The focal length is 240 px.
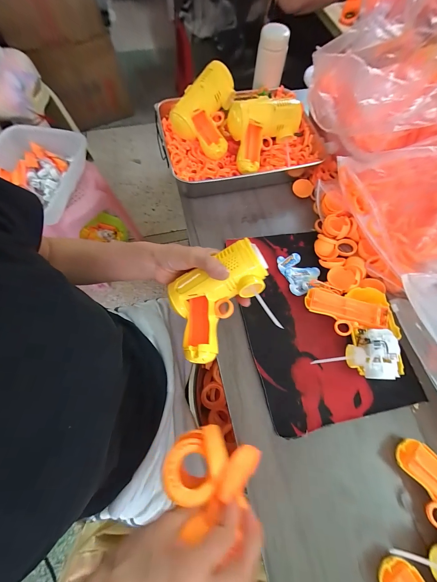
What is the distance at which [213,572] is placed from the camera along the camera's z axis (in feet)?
0.646

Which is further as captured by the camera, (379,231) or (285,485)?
(379,231)

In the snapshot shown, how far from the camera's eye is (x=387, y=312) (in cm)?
35.7

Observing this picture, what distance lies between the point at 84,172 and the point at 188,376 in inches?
32.87

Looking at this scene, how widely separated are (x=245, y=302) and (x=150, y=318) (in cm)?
24.2

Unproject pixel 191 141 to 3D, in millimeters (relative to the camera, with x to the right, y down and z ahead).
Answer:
(-51, -282, 456)

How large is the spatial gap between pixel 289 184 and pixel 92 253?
1.311 ft

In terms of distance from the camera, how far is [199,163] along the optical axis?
456 millimetres

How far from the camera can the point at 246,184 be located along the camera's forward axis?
1.601 ft

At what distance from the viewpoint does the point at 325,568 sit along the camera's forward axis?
0.864ft

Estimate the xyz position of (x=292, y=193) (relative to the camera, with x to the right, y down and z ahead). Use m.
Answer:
(0.152, -0.198, 0.489)

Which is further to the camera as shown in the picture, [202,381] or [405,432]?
[202,381]

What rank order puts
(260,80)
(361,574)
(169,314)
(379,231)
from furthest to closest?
1. (260,80)
2. (169,314)
3. (379,231)
4. (361,574)

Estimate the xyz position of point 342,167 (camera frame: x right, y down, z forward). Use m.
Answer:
(0.220, -0.218, 0.423)

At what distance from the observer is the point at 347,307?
1.213 feet

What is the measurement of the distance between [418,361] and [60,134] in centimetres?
119.6

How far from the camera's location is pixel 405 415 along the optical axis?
334mm

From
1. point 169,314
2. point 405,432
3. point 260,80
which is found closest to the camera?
point 405,432

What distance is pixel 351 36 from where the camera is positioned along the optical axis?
0.364m

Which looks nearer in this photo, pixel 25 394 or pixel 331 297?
pixel 25 394

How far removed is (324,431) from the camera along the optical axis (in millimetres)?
320

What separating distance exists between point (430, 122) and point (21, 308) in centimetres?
54.1

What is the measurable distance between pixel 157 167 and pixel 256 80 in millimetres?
1054
